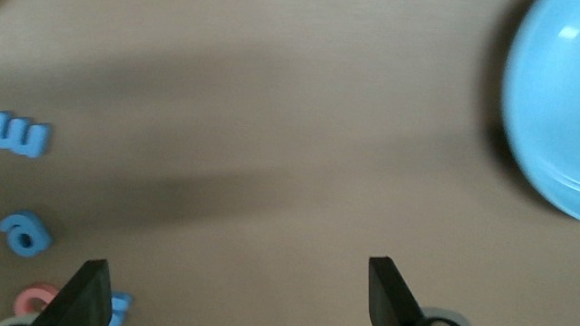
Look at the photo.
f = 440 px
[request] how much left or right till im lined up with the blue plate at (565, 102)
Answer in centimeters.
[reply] right by 21.7
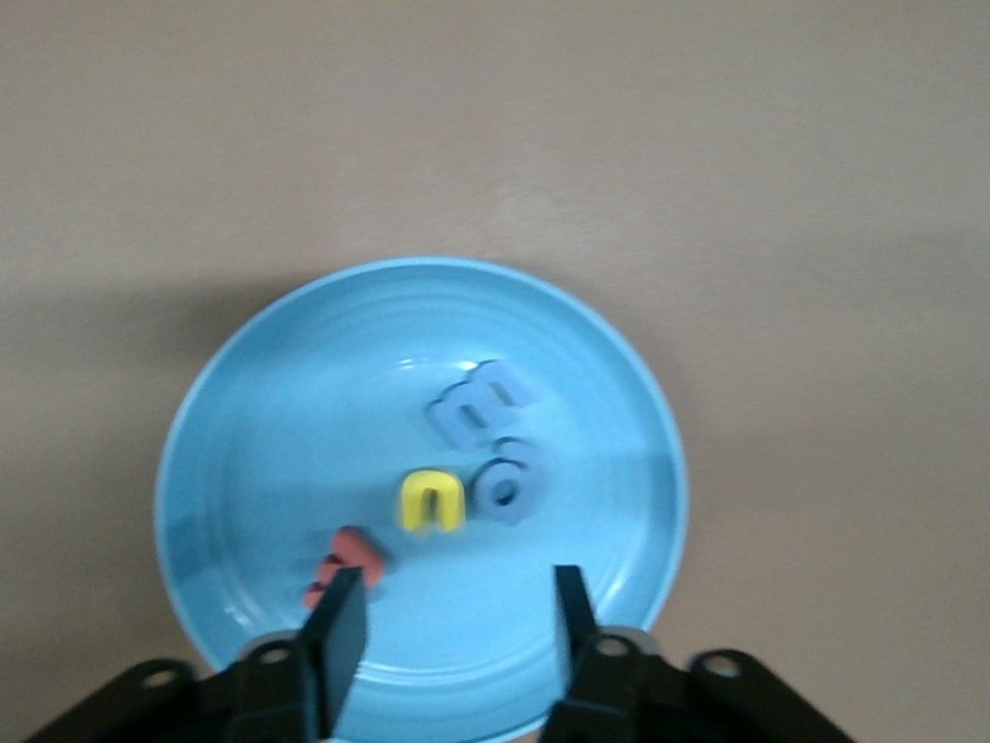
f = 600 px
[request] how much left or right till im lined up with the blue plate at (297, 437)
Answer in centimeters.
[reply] left by 6.8
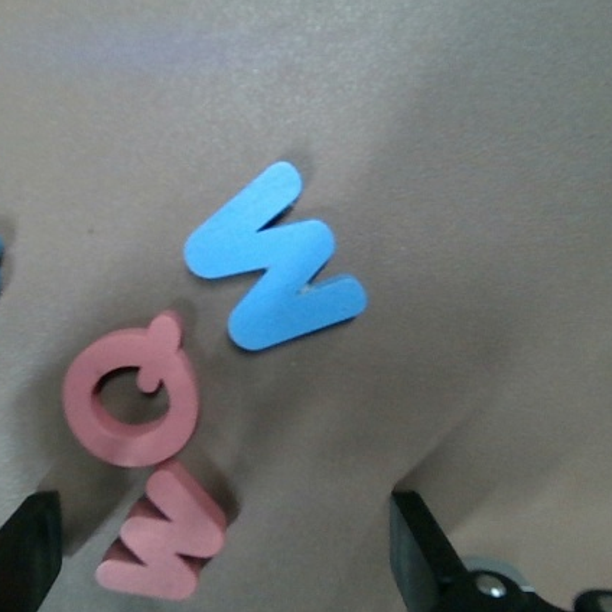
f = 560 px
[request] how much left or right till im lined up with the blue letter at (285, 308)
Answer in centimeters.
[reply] right by 1.6
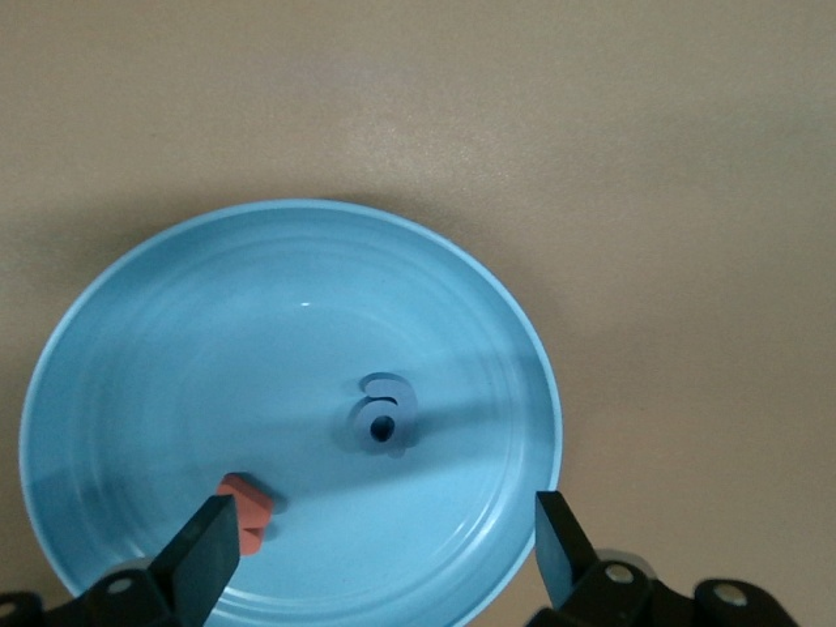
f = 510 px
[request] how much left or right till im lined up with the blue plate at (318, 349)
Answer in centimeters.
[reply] left by 3.0
